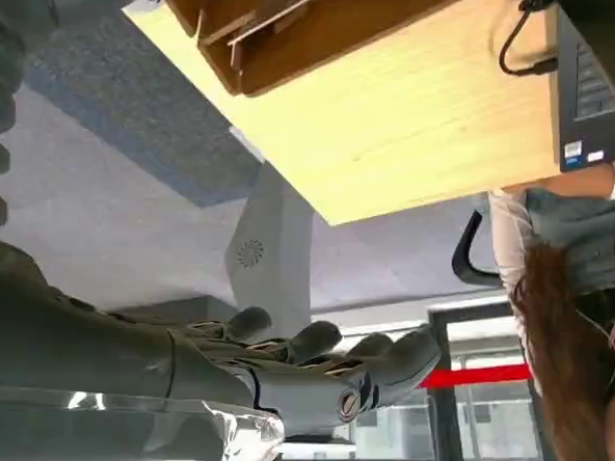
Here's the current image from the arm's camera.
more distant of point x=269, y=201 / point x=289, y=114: Point x=269, y=201.
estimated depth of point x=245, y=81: 24.9 centimeters.
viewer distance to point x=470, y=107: 46.6 centimeters.
